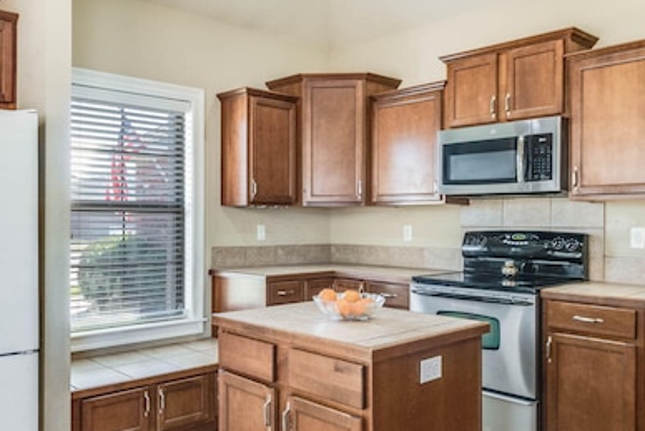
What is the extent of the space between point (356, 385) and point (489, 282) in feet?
6.57

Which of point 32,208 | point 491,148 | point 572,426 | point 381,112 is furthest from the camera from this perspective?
point 381,112

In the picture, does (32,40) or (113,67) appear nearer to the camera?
(32,40)

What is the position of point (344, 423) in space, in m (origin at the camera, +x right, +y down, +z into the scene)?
(0.07, 0.64, 1.81)

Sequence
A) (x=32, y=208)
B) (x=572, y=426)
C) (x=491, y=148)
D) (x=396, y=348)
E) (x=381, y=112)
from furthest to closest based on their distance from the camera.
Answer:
1. (x=381, y=112)
2. (x=491, y=148)
3. (x=572, y=426)
4. (x=32, y=208)
5. (x=396, y=348)

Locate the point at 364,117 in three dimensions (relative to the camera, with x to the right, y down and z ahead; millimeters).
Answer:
(304, -721, 4453)

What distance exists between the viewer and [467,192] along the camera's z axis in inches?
153

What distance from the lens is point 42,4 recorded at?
275cm

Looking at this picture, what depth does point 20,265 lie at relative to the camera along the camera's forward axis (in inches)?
98.7

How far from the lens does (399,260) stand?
15.5ft

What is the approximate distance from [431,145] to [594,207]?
1.08m

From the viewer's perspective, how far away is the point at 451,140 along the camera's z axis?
3.97m

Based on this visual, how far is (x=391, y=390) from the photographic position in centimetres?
181

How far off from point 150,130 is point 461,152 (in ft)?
6.86

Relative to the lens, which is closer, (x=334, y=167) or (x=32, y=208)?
(x=32, y=208)

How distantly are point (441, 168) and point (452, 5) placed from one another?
124cm

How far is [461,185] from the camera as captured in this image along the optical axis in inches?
155

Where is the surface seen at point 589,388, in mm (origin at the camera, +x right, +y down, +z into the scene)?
(1347, 882, 3085)

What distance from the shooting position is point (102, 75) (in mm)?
3712

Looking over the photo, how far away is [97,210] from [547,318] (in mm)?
2751

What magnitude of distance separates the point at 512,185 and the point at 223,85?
221 centimetres

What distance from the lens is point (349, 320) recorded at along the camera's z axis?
218 centimetres

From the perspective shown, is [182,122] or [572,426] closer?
[572,426]
